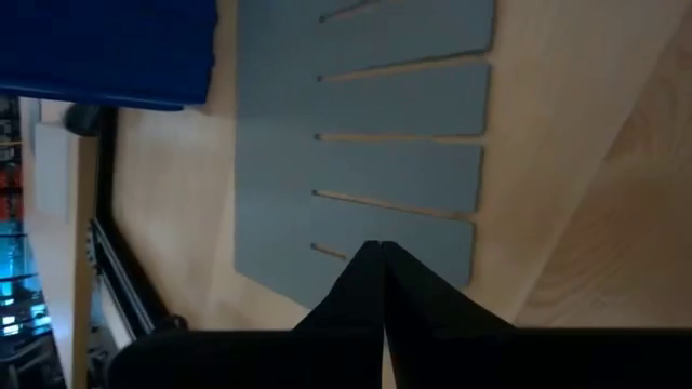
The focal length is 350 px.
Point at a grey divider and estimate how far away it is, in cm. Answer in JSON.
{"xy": [422, 173], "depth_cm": 16.1}
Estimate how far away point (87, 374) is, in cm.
65.5
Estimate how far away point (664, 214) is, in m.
0.107
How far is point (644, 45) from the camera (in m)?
0.108
